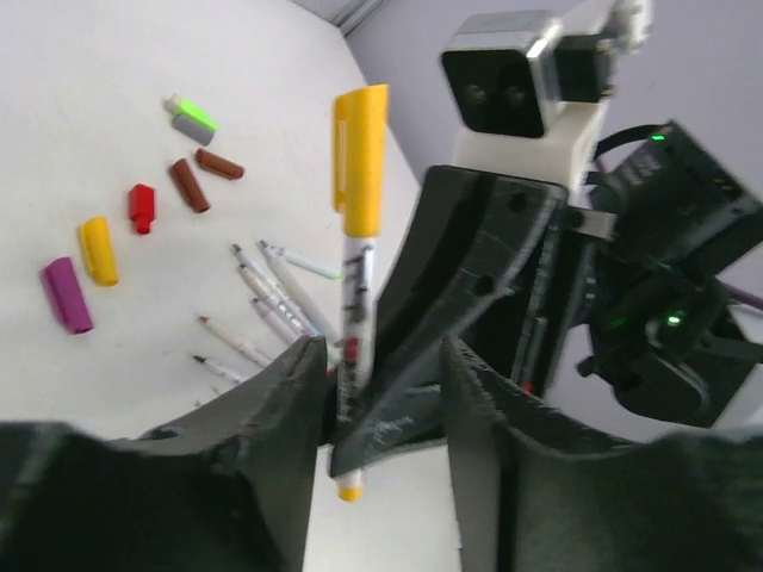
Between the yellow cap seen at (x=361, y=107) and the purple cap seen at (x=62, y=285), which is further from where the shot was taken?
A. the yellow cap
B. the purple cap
B
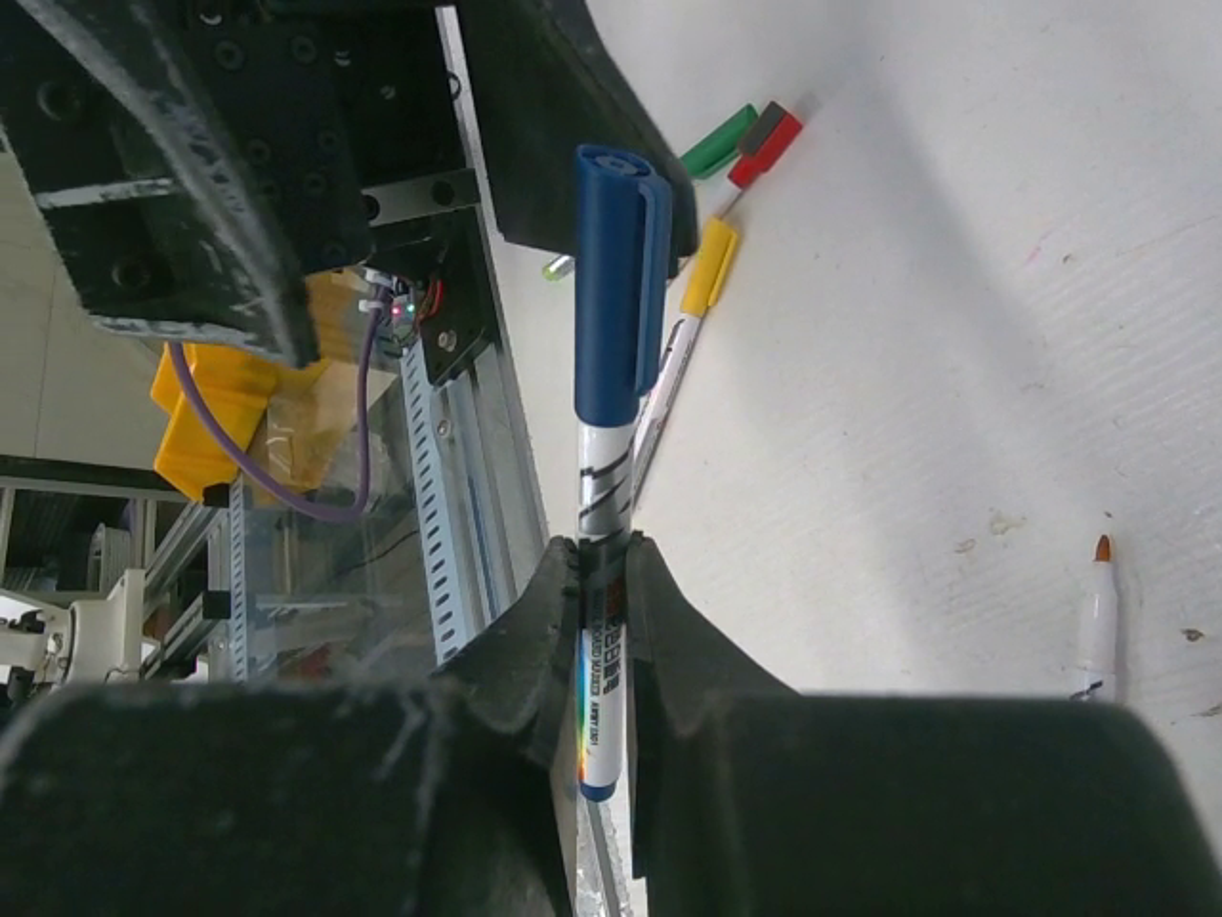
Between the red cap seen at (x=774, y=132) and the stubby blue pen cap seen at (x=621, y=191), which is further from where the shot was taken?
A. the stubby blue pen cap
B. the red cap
B
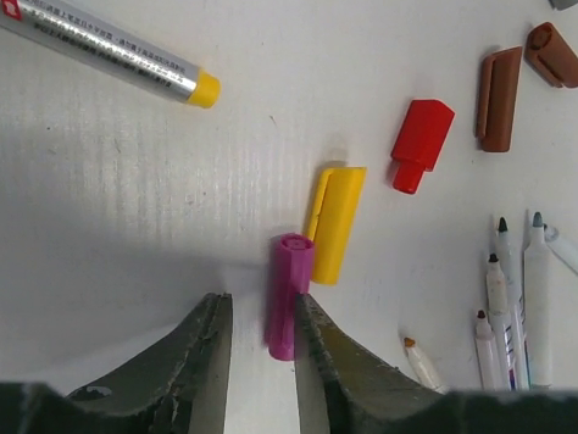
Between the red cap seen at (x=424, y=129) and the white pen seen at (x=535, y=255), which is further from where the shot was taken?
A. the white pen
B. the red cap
A
